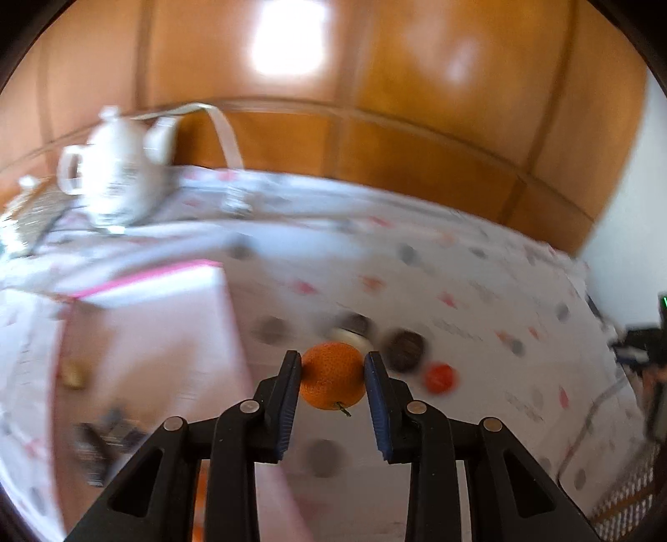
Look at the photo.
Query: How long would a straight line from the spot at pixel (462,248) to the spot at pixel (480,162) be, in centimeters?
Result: 18.9 centimeters
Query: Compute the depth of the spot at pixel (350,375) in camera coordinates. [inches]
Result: 4.5 inches
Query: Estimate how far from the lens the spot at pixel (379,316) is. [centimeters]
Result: 27.0 centimeters
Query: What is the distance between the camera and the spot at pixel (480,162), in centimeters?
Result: 37.7 centimeters
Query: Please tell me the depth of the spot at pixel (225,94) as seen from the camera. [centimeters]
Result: 29.7 centimeters
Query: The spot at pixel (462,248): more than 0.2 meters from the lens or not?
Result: yes
